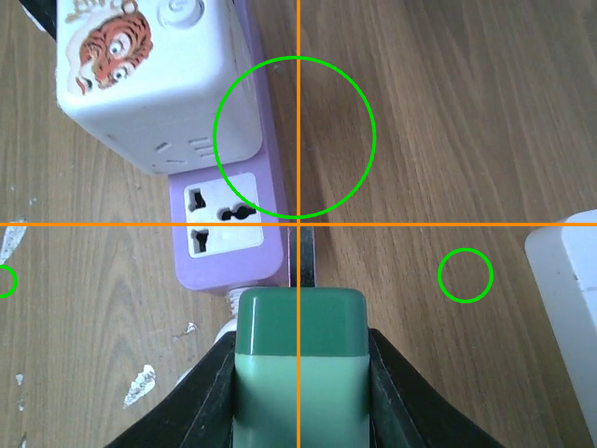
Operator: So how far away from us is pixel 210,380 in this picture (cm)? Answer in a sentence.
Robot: I'd say 6.8 centimetres.
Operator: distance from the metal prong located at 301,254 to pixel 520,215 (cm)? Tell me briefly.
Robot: 13.2 centimetres
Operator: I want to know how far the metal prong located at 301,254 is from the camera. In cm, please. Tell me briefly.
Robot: Maybe 9.1 centimetres.
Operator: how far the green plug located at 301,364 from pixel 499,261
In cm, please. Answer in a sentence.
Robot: I'd say 13.6 centimetres.
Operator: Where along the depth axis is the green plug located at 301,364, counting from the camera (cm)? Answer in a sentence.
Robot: I'd estimate 6.8 centimetres.
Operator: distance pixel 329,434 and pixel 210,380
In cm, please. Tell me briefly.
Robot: 2.5 centimetres or so.
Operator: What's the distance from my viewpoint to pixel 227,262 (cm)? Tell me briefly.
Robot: 15.5 centimetres.
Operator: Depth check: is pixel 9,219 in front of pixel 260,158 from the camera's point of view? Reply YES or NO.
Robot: NO
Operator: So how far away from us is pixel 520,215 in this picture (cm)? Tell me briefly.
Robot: Depth: 17.1 centimetres.
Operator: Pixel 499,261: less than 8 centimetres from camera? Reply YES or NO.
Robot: NO
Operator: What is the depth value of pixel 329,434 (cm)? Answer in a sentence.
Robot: The camera is 6.8 centimetres from pixel 329,434.
